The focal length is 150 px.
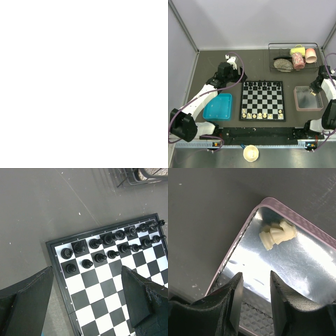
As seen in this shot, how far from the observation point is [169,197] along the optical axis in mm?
204

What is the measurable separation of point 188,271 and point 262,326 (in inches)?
6.17

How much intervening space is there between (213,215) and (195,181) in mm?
45

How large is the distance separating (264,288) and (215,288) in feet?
0.270

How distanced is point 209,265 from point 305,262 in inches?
5.88

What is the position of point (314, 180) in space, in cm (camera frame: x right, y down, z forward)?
(6.9, -7.8, 15.5)

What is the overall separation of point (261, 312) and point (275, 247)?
131 millimetres

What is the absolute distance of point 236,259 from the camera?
220mm

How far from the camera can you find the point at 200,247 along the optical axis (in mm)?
229

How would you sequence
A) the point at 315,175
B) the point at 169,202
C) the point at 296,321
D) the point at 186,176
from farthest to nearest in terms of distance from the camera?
the point at 169,202 > the point at 186,176 > the point at 315,175 > the point at 296,321

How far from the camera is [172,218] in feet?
0.714

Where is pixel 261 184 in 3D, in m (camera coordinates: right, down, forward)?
(0.011, -0.079, 0.170)

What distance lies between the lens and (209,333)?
0.056 meters

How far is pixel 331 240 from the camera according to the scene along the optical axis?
0.151 metres

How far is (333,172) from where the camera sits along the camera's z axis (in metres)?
0.147

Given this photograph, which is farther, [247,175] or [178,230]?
[178,230]

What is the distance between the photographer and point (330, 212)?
0.539 ft

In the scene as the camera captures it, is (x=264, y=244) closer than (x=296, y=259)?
Yes

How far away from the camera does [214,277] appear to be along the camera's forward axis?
0.603 feet

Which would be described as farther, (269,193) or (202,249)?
(202,249)

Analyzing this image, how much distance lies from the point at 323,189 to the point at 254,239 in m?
0.101

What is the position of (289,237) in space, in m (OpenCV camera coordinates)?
(0.046, -0.018, 0.174)

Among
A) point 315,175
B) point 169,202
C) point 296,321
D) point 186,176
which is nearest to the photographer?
point 296,321
